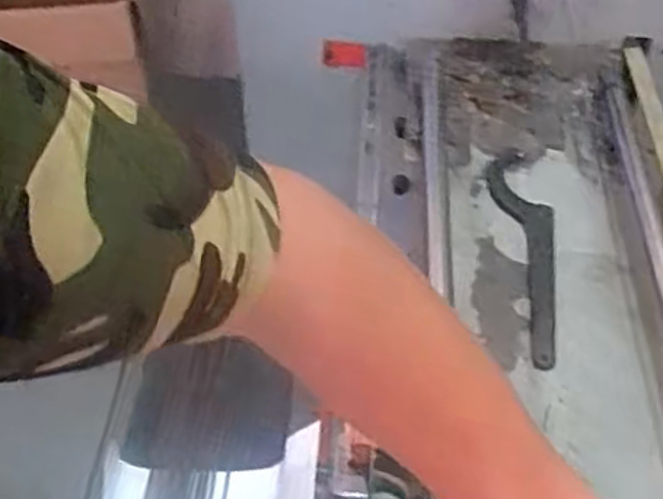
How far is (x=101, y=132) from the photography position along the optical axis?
13.22 inches

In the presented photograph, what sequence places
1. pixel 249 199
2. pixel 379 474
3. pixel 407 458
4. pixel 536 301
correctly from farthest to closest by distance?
pixel 536 301
pixel 379 474
pixel 407 458
pixel 249 199

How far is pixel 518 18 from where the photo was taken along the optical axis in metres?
1.26

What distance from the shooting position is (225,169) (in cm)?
36.2

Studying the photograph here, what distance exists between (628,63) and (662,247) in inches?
14.94

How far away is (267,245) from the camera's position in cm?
37.1

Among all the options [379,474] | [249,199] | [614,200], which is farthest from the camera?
[614,200]

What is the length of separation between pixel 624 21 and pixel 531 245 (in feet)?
1.43

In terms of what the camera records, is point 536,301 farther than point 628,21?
No

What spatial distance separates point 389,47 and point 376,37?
0.95 inches

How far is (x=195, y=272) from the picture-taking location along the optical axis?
355mm

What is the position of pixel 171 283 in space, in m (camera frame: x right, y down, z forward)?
(-0.061, 0.013, 0.346)

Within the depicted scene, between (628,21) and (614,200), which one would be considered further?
(628,21)

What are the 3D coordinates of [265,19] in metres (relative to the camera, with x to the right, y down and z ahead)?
(-0.096, -0.336, 1.320)

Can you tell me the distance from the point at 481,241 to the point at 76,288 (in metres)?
0.72

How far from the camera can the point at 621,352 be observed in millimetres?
875

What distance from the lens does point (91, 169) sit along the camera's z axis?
0.33 meters

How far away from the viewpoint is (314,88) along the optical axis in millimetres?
1355

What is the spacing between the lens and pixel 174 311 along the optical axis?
1.161 feet

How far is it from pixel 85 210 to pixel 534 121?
36.16 inches

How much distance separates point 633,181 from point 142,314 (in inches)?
34.03

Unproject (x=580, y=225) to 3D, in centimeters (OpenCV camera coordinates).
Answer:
(28.6, -2.8, 101.9)

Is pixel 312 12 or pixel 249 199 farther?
pixel 312 12
